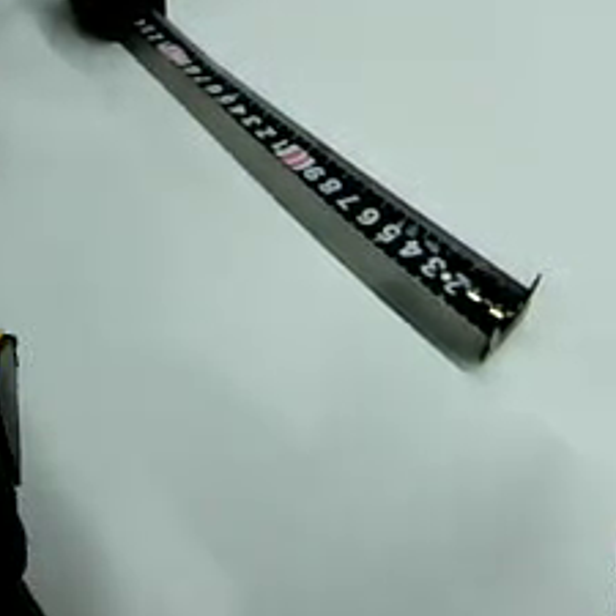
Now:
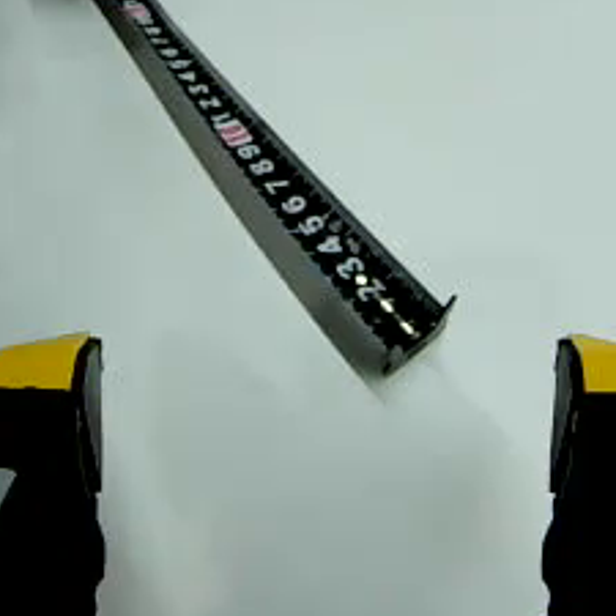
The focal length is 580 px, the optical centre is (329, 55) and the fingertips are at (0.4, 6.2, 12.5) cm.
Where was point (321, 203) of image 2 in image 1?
[394, 212]
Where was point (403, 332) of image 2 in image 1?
[494, 317]
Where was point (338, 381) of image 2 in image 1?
[436, 372]
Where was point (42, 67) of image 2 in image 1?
[79, 112]
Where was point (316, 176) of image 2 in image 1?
[385, 188]
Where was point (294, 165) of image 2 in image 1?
[361, 181]
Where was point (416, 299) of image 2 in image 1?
[501, 286]
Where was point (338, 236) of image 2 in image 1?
[416, 240]
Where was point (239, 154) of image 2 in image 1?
[306, 177]
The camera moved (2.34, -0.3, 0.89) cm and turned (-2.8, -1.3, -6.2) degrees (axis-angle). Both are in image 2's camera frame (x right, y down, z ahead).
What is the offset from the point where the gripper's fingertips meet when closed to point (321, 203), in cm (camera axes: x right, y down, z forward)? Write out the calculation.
Match in image 1: (394, 212)
Lens distortion: small
Without the rotation = (394, 212) rotated by (2.8, 1.3, 6.2) degrees = (391, 189)
Shift in x = 391 - 321 = 70 px
Pixels from centre = 391 - 329 = 62 px
Depth = (focal length * move right - pixels from centre * move ahead) / shift = (580 * 2.34 - 62 * 0.89) / 70 = (1357.2 - 55.18) / 70 = 1302.02 / 70 = 18.6 cm
Right of the camera ~ -0.3 cm
Down from the camera ~ 4.9 cm
Offset = (right, down, depth) - fingertips = (-0.3, 4.9, 18.6) - (0.4, 6.2, 12.5) = (-0.7, -1.3, 6.1) cm
Between the fingers? no
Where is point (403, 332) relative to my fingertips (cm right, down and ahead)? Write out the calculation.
Match in image 1: (494, 317)
Lens distortion: too large to triangulate
Depth by eye ~ 15.0 cm
Right of the camera ~ 2.1 cm
Down from the camera ~ 7.8 cm
Offset = (right, down, depth) - fingertips = (2.1, 7.8, 15.0) - (0.4, 6.2, 12.5) = (1.7, 1.6, 2.5) cm
Between the fingers? no
